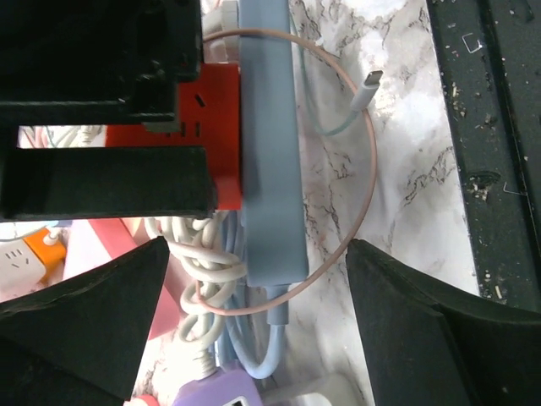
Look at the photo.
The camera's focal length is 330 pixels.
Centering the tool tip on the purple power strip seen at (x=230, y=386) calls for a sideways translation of 1.7 cm to the left.
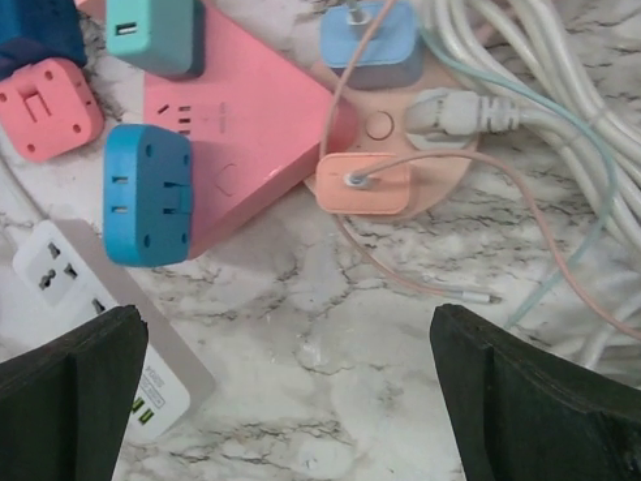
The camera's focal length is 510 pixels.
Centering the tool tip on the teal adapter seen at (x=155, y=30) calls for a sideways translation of 6.1 cm to the left.
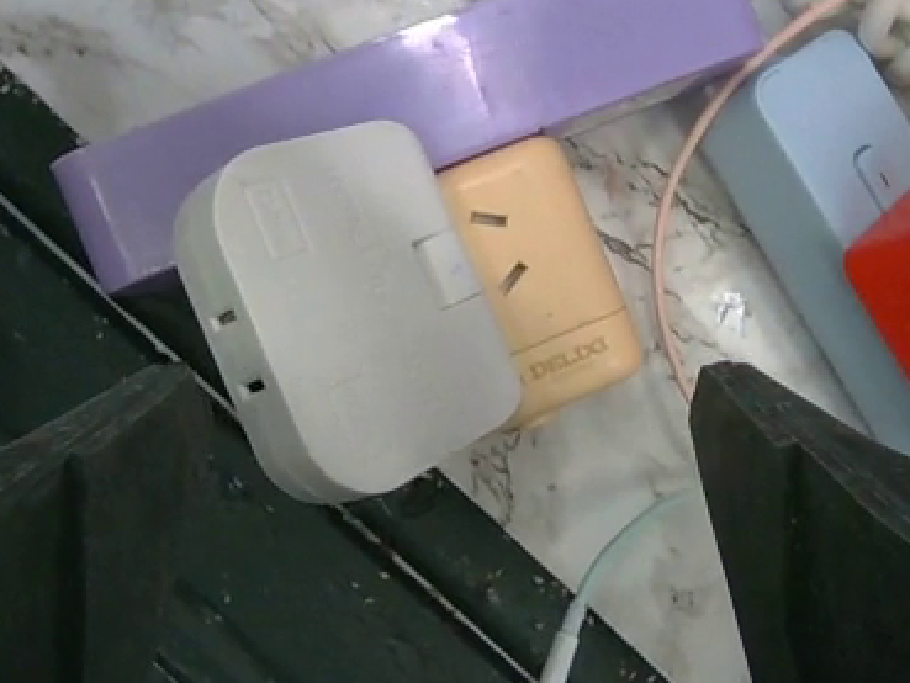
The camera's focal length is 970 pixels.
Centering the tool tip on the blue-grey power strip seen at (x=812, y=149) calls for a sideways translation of 8.4 cm to the right.
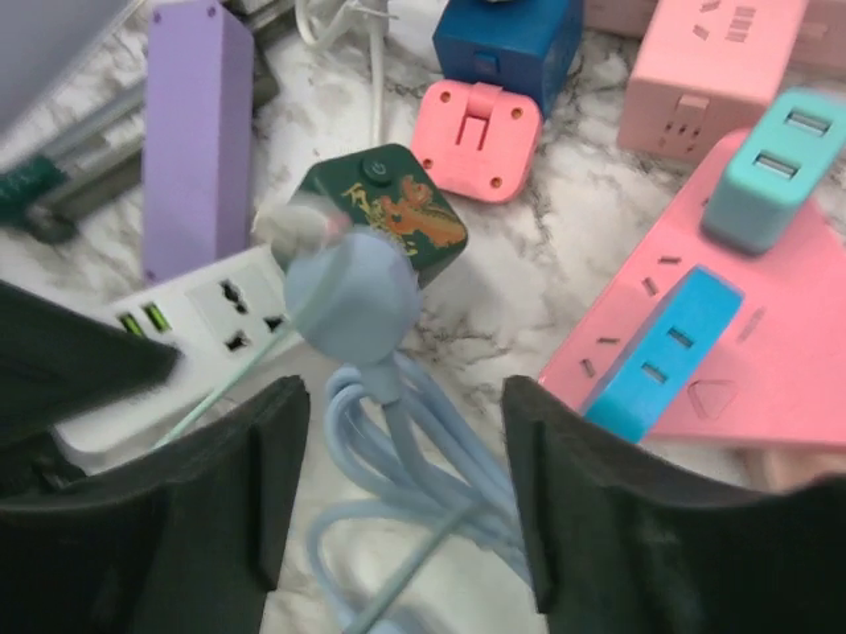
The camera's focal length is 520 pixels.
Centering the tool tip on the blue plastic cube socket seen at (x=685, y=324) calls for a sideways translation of 8.0 cm to the right.
